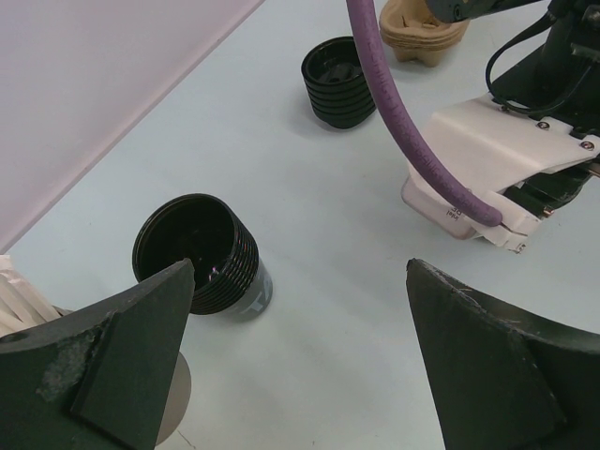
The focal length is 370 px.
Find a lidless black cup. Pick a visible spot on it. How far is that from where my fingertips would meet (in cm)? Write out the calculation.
Where the fingertips would meet: pixel (298, 271), depth: about 14.9 cm
Lidless black cup: pixel (194, 227), depth: about 32.8 cm
Ahead = object depth - fingertip depth = 32.8 - 14.9 = 17.9 cm
Right of the fingertips: about -9.5 cm
Down from the fingertips: about -1.8 cm
Total distance = sqrt(ahead^2 + right^2 + down^2) = sqrt(17.9^2 + (-9.5)^2 + (-1.8)^2) = 20.3 cm
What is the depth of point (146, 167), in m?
0.528
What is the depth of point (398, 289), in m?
0.370
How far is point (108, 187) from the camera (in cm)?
52.7
